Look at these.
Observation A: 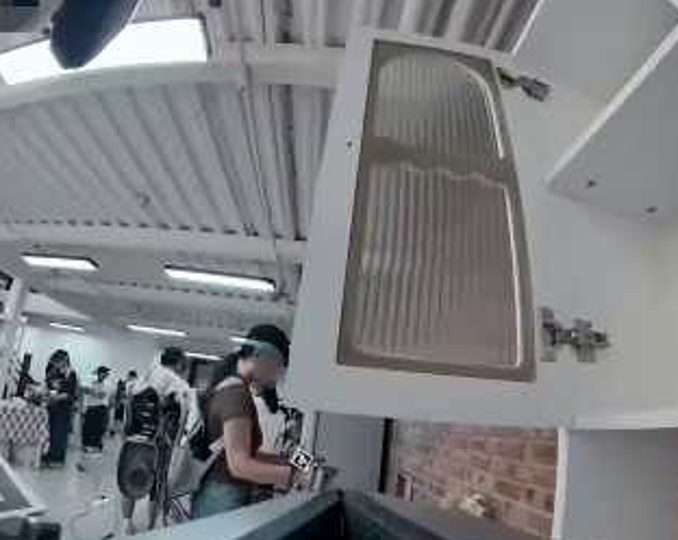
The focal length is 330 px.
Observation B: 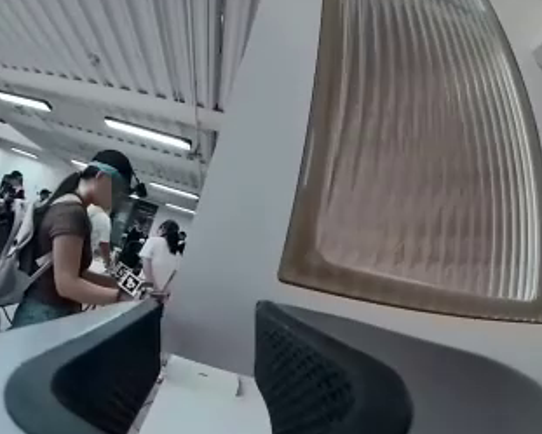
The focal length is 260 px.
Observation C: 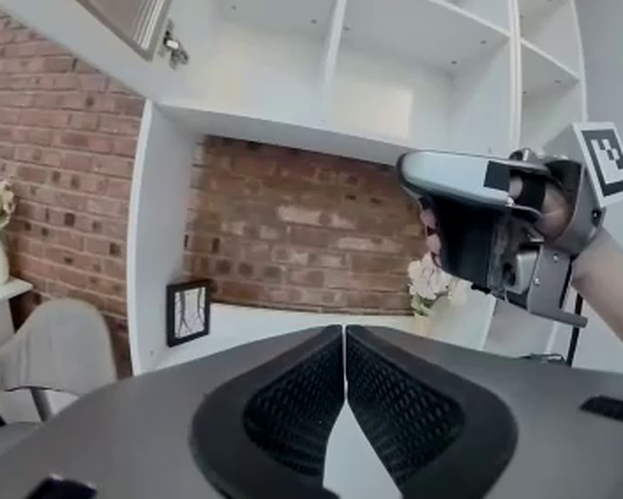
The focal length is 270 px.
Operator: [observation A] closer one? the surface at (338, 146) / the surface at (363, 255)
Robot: surface at (363, 255)
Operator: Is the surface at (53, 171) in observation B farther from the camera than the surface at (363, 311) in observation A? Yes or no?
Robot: yes
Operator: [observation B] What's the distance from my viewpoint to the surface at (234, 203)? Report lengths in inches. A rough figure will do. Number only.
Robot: 4
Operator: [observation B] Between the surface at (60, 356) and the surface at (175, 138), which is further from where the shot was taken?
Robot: surface at (175, 138)
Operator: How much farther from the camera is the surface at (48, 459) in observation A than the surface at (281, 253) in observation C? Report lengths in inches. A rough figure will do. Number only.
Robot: 83
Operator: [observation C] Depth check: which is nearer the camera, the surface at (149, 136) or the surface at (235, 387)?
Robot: surface at (235, 387)
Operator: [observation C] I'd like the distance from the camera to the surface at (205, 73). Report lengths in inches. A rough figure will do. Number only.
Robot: 21
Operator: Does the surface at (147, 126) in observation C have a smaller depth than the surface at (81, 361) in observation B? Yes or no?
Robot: no
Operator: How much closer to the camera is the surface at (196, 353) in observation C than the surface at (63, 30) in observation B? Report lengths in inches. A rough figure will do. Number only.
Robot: 39
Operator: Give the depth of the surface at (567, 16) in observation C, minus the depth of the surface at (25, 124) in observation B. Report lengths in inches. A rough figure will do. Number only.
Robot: -100
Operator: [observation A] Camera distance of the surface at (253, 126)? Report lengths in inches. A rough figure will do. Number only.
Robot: 78
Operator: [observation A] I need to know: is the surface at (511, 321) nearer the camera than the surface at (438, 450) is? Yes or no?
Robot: yes
